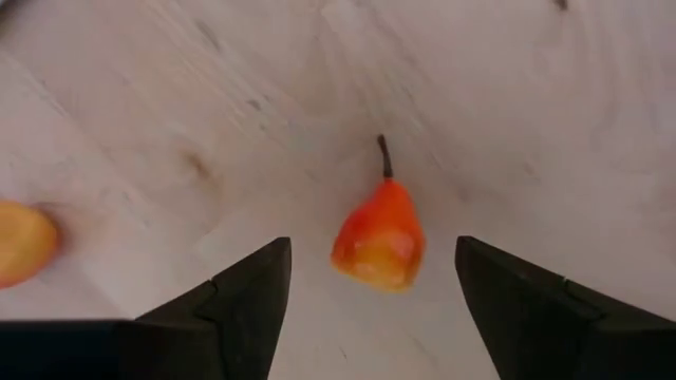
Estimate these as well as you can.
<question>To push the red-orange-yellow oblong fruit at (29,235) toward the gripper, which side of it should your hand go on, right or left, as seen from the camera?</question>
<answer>left</answer>
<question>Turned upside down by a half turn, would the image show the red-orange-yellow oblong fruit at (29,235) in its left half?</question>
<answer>no</answer>
